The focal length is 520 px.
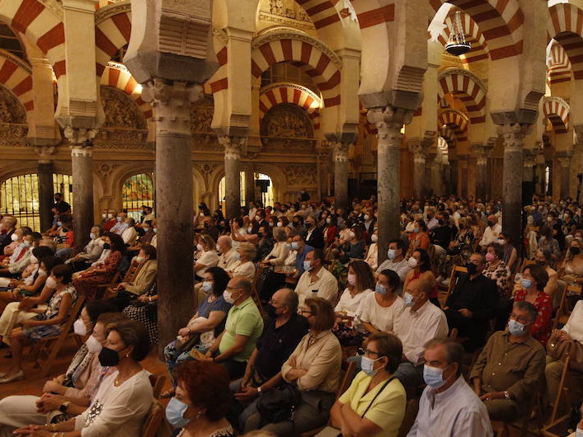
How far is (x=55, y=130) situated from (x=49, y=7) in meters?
2.48

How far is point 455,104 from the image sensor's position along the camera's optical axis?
1898 cm

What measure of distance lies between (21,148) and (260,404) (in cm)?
1134

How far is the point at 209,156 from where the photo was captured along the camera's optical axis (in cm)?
1468

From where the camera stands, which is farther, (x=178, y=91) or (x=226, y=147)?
(x=226, y=147)

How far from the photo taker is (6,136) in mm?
12501

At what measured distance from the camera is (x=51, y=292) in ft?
17.6

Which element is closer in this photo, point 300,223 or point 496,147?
point 300,223

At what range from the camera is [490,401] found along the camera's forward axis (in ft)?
8.71

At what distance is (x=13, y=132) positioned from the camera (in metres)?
12.6

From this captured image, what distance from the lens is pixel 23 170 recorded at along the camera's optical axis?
12.8 metres

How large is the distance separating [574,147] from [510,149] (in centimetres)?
1319

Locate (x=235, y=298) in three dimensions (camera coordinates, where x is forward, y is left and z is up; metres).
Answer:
(3.69, 0.34, -0.53)

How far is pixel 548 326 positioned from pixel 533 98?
4.62 meters

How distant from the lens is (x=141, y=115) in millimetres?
13754

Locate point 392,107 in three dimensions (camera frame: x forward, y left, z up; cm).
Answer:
(594, -118, 129)

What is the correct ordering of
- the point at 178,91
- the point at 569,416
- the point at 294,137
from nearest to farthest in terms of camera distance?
the point at 569,416
the point at 178,91
the point at 294,137

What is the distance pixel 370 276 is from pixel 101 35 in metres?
9.02

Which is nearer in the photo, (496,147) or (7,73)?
(7,73)

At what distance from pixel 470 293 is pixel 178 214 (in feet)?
8.50

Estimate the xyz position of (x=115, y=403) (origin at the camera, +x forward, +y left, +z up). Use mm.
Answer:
(2556, 739, -812)

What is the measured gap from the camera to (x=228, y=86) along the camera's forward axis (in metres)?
9.64

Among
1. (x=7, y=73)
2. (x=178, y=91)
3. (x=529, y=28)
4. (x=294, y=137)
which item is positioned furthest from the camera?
(x=294, y=137)
